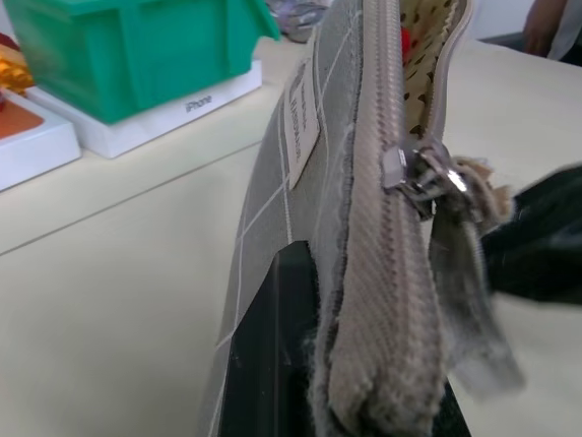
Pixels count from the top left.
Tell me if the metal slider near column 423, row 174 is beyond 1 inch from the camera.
Yes
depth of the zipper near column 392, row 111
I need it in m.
0.075 metres
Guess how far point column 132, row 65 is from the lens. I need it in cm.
26.1 centimetres
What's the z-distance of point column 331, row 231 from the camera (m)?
0.071 metres
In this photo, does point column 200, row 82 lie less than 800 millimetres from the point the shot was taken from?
Yes
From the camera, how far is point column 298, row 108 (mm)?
133 millimetres
